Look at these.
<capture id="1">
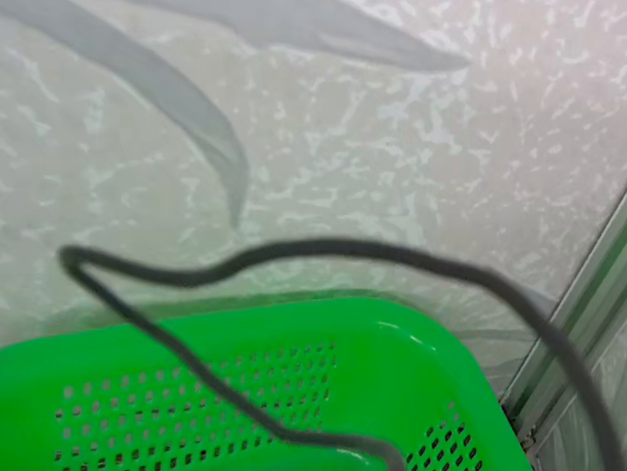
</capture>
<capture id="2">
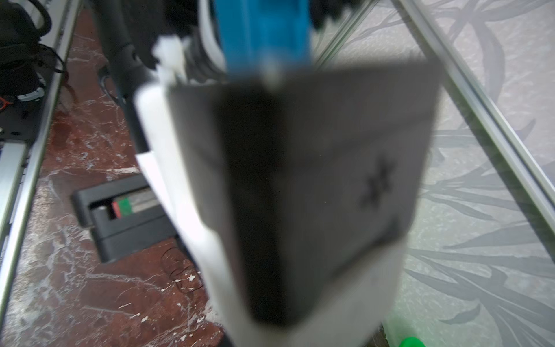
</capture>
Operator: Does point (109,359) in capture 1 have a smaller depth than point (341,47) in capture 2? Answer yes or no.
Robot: Yes.
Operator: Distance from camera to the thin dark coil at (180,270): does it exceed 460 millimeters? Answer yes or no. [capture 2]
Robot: No.
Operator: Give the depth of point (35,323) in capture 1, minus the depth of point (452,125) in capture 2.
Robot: -67 millimeters.
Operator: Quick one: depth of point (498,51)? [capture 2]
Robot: Around 400 millimeters.
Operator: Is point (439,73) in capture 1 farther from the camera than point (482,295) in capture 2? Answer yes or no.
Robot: No.
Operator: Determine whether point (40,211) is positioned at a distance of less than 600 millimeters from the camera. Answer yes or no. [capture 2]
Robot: Yes.
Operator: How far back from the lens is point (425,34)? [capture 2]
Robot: Around 479 millimeters.
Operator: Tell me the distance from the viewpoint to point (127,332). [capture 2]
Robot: Around 290 millimeters.
